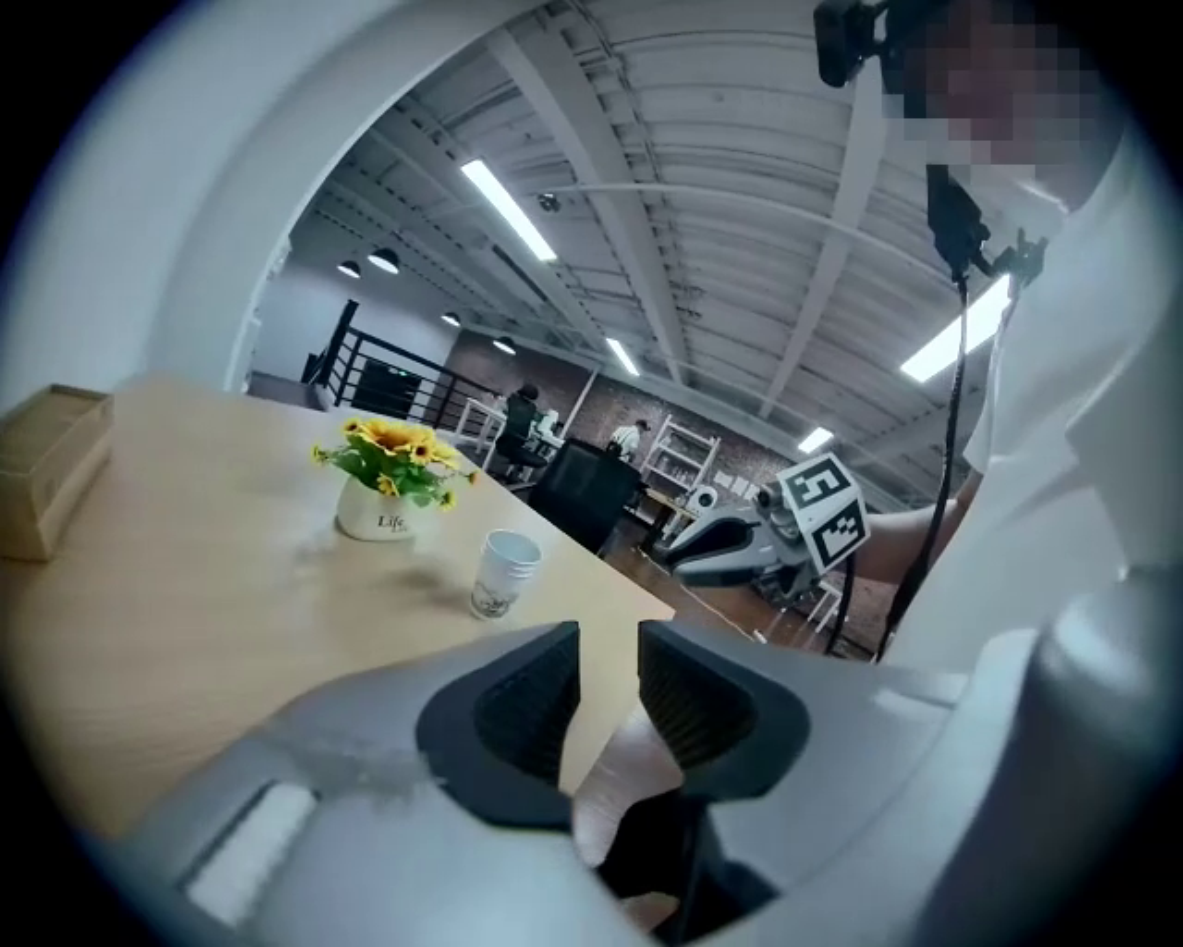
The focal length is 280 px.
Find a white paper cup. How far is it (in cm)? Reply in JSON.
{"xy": [503, 572], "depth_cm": 30.4}
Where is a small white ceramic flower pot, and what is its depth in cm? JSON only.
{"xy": [381, 522], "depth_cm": 33.1}
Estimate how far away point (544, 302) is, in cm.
411.8
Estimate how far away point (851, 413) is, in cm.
270.5
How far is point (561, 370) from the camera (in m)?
4.817
